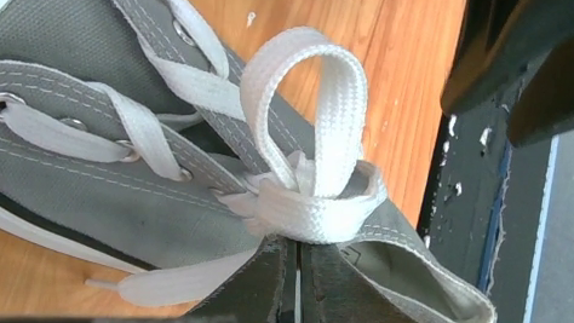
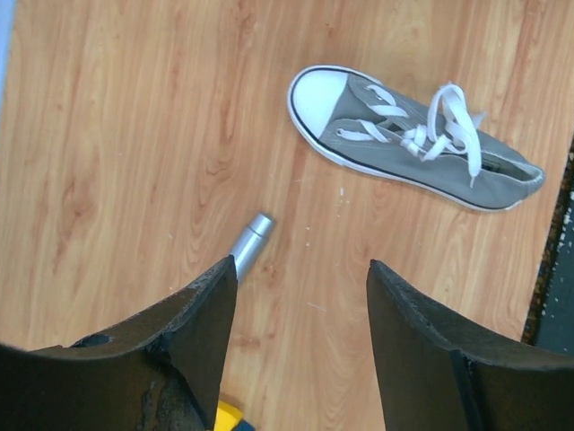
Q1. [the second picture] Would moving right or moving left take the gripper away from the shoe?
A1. Left.

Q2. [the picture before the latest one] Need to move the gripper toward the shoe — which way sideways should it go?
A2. Left.

